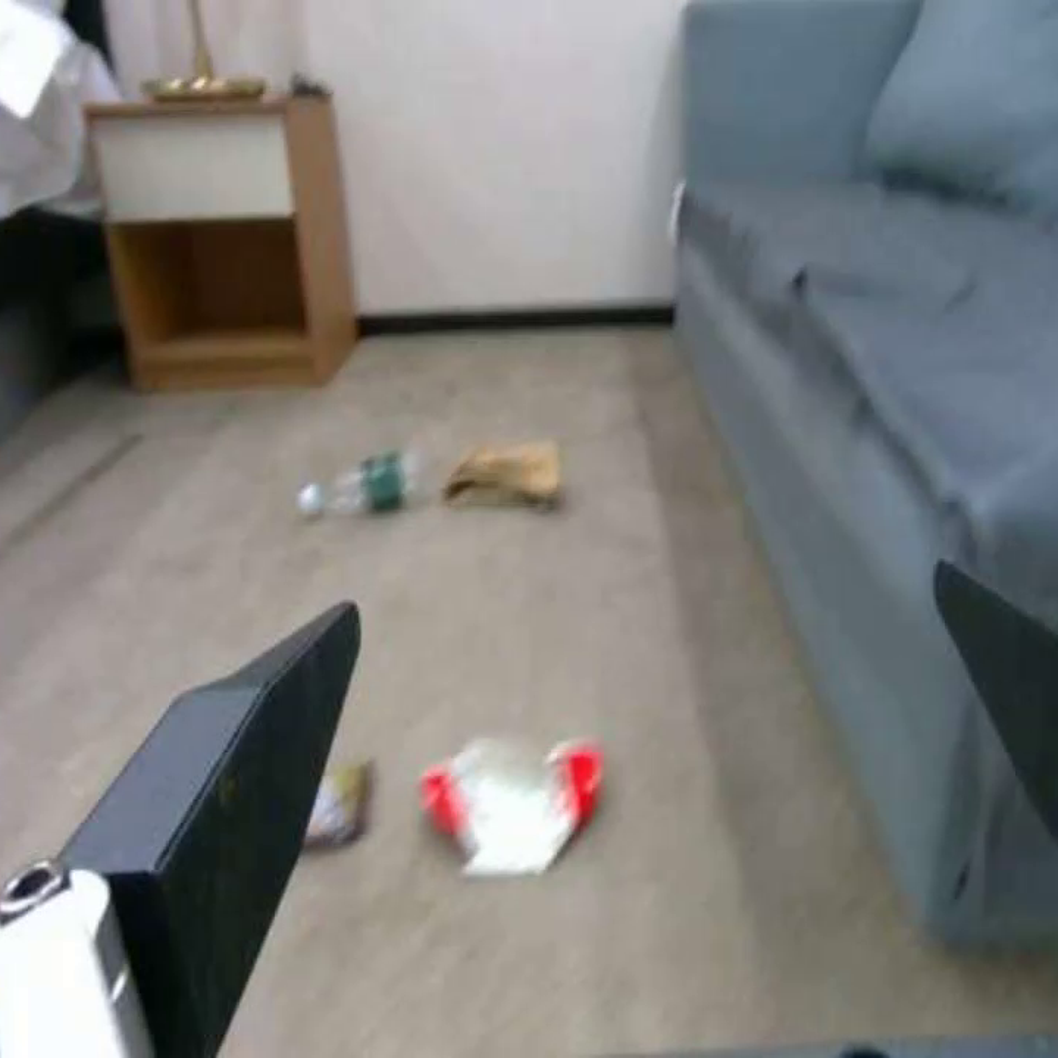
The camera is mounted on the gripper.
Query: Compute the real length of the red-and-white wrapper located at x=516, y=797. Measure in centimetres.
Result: 14.6 cm
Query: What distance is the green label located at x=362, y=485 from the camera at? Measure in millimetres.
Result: 1098 mm
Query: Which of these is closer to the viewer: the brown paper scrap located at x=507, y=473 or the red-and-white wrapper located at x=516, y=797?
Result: the red-and-white wrapper
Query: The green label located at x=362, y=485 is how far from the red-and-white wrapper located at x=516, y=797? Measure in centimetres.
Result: 59.6 cm
